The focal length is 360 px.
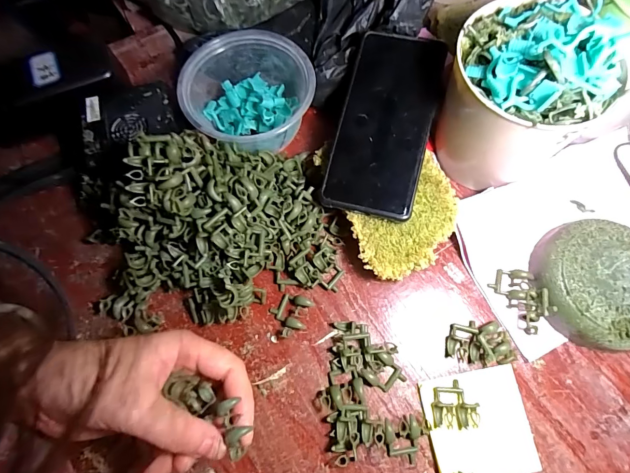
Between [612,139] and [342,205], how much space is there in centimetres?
28.6

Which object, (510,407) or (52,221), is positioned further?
(52,221)

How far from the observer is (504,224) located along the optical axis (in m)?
0.311

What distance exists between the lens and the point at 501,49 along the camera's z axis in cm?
22.6

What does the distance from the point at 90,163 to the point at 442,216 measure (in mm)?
298

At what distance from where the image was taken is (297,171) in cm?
33.0

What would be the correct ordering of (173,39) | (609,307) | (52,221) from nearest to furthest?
(609,307) < (52,221) < (173,39)

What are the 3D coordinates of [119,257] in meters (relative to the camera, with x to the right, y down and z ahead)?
(-0.174, 0.018, 0.336)

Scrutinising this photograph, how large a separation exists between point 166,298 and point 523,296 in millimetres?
305

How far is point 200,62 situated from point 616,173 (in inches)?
16.07

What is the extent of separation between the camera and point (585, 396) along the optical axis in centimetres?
27.4

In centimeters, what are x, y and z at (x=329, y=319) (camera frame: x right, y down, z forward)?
(1.4, 7.1, 30.6)

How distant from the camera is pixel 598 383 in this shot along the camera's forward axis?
0.905ft

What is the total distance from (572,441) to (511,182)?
0.214m

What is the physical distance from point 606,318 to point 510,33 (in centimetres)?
22.2

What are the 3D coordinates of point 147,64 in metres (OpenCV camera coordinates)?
(-0.183, -0.190, 0.403)

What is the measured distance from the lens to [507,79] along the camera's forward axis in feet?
0.723

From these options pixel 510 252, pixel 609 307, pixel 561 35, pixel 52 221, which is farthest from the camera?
pixel 52 221

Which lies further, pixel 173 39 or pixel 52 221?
pixel 173 39

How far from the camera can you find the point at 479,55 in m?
0.237

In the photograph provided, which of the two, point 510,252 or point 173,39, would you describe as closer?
point 510,252

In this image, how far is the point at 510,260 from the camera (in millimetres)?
310

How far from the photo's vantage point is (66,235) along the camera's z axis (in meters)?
0.343
